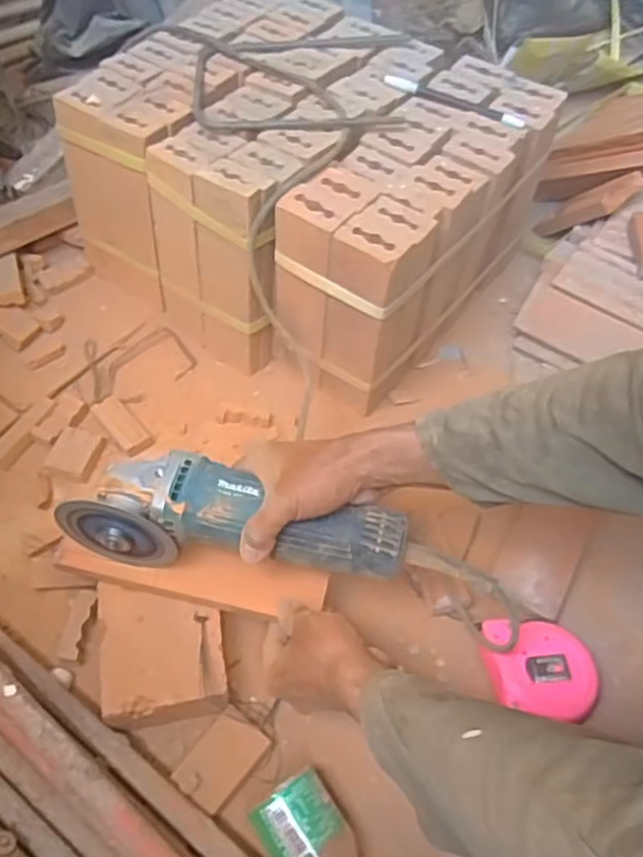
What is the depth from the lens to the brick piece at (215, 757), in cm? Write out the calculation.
Opposite edges: (252, 724), (192, 801)
True span across the view: about 7.9 cm
Apparent span = sqrt((252 - 192)^2 + (801 - 724)^2) = 98 px
Focal length: about 690 px
Depth = focal length * true span / apparent span = 690 * 7.9 / 98 = 55.6 cm
